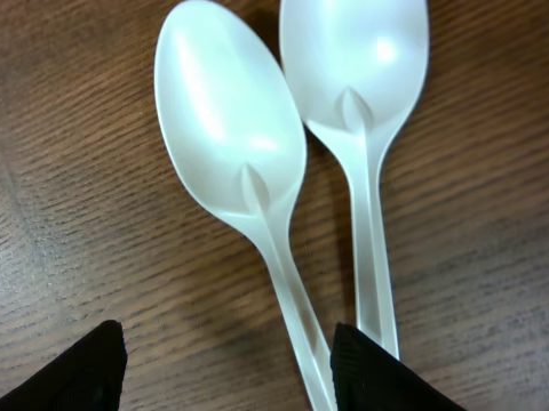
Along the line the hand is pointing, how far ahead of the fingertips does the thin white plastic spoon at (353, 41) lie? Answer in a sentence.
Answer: Counting only the direction the gripper points, the thin white plastic spoon at (353, 41) is ahead of the jaw tips by 42mm.
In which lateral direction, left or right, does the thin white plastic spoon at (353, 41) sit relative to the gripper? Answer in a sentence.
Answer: In the photo, the thin white plastic spoon at (353, 41) is found to the right of the gripper.
